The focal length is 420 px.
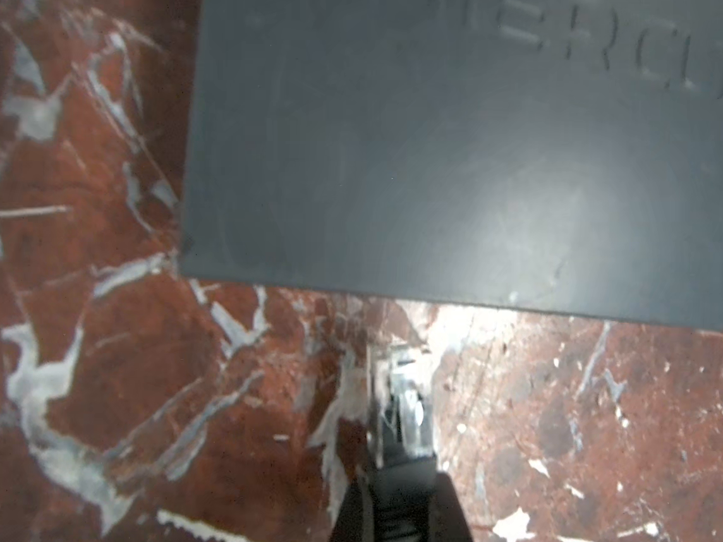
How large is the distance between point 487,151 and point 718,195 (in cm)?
5.5

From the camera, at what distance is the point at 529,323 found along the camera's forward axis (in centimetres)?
10.6

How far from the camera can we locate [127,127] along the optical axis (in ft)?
0.286

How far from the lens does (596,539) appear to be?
0.117m

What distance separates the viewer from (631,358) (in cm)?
11.2

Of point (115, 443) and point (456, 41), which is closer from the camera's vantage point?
point (456, 41)

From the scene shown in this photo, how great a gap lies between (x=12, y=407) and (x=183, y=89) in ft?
0.216

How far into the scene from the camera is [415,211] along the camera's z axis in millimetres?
73

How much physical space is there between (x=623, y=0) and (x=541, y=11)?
0.060 feet

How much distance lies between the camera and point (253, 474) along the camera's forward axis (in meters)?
0.099

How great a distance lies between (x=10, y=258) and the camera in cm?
8.7

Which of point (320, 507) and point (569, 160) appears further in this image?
point (320, 507)

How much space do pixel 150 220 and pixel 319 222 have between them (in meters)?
0.040

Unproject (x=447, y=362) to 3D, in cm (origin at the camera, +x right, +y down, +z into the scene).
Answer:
(2.2, 2.1, 10.3)

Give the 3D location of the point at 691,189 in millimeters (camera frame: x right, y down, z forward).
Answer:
(69, -16, 82)

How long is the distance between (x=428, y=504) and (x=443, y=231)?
1.98 inches

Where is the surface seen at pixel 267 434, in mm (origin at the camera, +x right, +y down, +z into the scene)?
(-20, 33, 98)

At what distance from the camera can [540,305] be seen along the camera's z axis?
0.257ft

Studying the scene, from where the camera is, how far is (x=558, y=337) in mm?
107

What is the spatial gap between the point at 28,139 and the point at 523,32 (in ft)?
0.304

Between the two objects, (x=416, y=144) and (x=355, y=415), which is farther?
(x=355, y=415)
